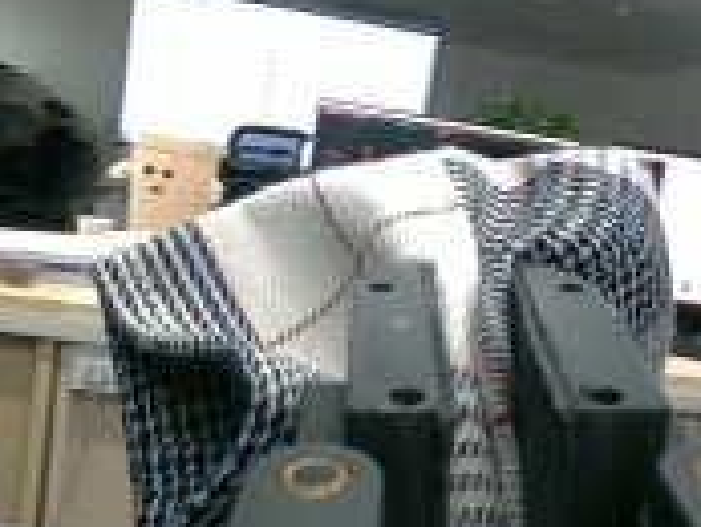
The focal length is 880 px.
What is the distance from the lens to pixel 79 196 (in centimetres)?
569.8

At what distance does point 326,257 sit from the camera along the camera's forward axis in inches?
4.30

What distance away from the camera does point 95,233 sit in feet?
6.274

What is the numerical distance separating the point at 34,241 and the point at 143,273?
175.0 cm

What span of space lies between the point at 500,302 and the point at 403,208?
0.76 inches

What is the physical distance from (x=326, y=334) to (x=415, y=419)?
0.090 ft

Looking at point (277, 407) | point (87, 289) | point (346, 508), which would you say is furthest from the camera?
point (87, 289)

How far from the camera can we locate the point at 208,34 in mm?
4763

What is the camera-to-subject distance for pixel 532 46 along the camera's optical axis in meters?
6.174

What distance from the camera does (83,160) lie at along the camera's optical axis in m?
5.688

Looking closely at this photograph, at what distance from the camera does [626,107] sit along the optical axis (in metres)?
6.401

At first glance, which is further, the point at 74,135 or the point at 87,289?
the point at 74,135

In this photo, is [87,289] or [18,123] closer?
[87,289]

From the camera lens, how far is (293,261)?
11.0 cm

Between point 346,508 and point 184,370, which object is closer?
point 346,508

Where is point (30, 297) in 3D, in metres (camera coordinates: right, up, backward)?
(-0.539, -0.059, -1.514)

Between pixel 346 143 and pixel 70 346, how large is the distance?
742 mm

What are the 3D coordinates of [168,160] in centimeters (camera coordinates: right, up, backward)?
(-39.2, 22.3, -193.3)

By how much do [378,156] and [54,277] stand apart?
2.402ft

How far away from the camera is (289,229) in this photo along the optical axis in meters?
0.114

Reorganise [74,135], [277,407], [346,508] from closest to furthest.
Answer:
[346,508], [277,407], [74,135]

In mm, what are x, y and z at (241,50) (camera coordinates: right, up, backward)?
(-584, 1144, -4795)
